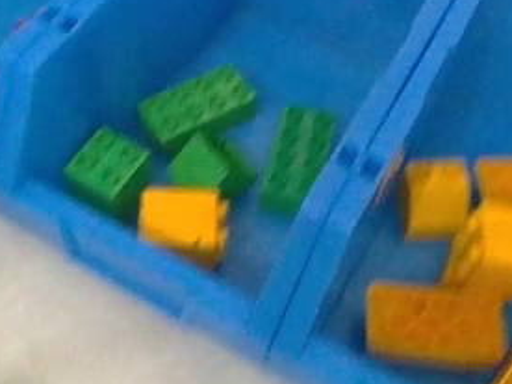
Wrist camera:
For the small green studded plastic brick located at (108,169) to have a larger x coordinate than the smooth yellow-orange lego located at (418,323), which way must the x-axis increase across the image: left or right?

left

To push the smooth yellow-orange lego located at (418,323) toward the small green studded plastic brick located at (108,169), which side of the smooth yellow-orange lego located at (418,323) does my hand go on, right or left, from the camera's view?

right

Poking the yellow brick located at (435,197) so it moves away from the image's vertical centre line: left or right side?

left

